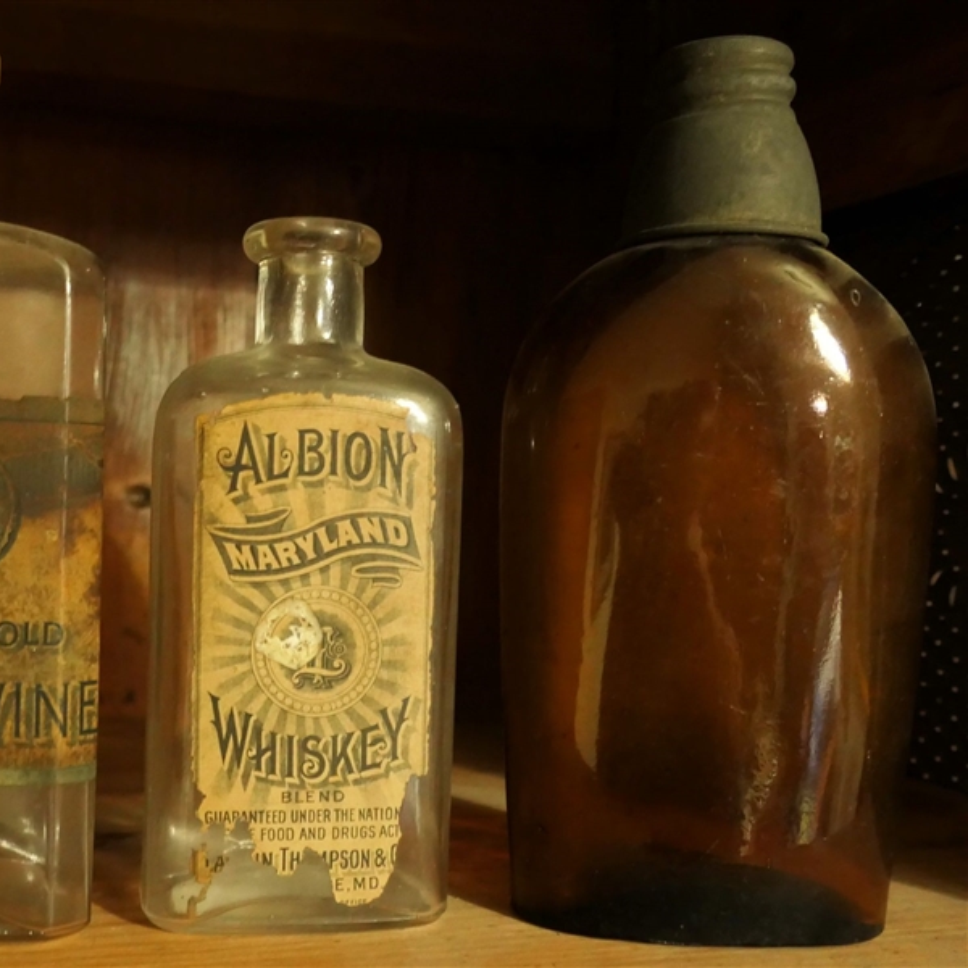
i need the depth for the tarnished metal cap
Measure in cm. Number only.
43.8
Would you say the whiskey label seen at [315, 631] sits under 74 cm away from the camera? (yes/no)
yes
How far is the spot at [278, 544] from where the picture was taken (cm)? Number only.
42.6
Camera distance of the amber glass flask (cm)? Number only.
42.6
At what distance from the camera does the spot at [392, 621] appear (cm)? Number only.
43.1
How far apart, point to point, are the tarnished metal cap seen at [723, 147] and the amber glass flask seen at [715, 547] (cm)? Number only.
9.0
